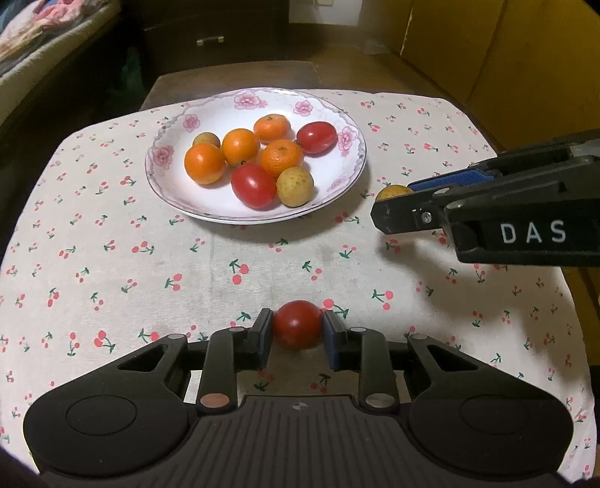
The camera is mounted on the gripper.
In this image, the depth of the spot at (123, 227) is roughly 0.203 m.
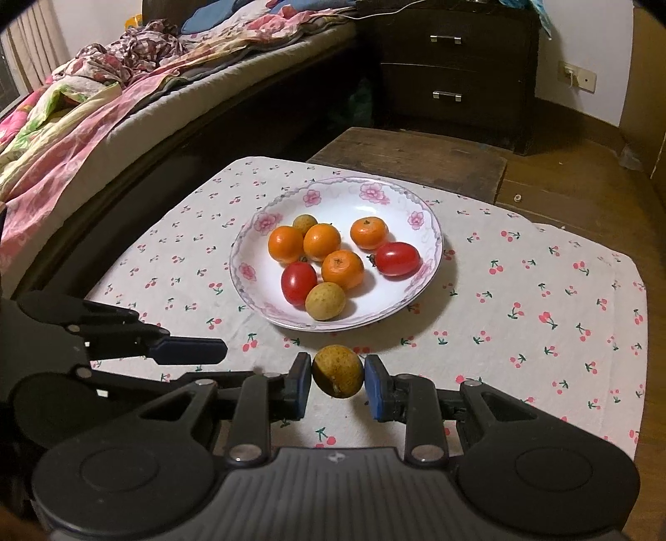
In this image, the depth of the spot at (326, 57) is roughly 0.684 m.
